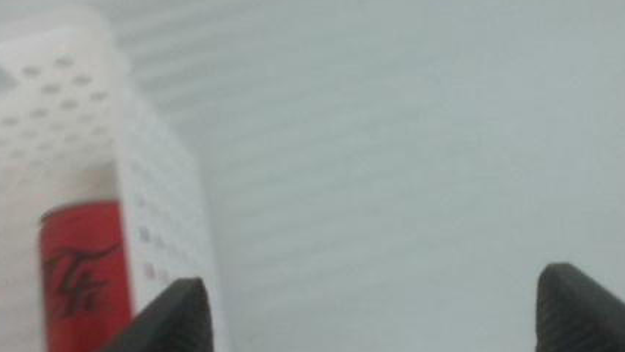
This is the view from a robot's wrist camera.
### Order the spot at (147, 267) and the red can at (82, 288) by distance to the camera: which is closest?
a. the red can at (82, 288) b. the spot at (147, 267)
b

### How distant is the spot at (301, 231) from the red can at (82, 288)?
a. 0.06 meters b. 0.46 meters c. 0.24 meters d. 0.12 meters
d

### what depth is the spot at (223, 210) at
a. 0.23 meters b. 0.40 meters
b

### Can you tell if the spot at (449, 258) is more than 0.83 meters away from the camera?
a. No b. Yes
a

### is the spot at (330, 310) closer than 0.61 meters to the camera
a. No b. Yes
b

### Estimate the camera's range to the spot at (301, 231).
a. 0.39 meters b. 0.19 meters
a

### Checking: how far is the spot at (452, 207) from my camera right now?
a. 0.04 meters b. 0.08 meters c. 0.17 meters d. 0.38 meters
d

